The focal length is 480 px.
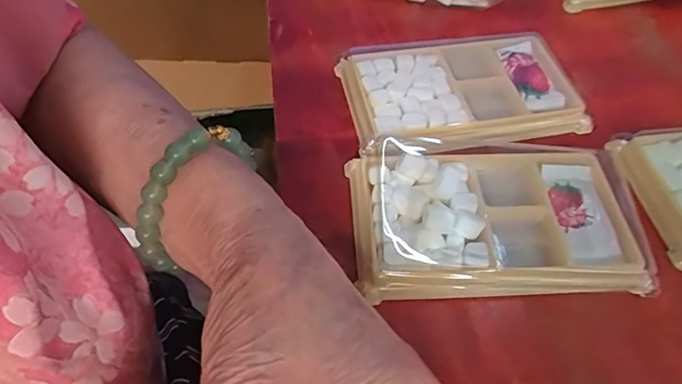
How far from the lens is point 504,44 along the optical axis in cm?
31.1

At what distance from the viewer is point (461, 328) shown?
0.696ft

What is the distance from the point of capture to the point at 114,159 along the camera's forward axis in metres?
0.21

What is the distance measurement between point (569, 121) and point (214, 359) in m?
0.24

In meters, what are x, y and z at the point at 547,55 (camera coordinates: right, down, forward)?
(0.133, -0.088, 0.307)

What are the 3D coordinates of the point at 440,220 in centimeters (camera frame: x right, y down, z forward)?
(4.7, 1.3, 22.5)

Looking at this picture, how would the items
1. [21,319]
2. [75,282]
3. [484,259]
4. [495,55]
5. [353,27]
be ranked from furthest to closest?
[353,27] → [495,55] → [484,259] → [75,282] → [21,319]

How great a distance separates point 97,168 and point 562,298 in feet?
0.73

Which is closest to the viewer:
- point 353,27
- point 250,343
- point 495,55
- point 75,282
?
point 250,343

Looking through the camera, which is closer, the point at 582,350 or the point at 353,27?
the point at 582,350

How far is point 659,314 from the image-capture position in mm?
218

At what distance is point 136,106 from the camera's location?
0.710 feet

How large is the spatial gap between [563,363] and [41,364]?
20.6 centimetres

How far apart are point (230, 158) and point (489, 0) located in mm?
248

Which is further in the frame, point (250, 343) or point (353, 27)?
point (353, 27)

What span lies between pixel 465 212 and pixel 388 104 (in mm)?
83

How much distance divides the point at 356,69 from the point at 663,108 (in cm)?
20.6

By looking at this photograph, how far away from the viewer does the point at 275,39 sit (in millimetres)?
325

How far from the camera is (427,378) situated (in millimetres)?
138

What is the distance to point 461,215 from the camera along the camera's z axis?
0.23 m

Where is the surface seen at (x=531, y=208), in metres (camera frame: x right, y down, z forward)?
(0.095, 0.008, 0.238)

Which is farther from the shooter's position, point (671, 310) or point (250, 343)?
point (671, 310)

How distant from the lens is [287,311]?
138 millimetres
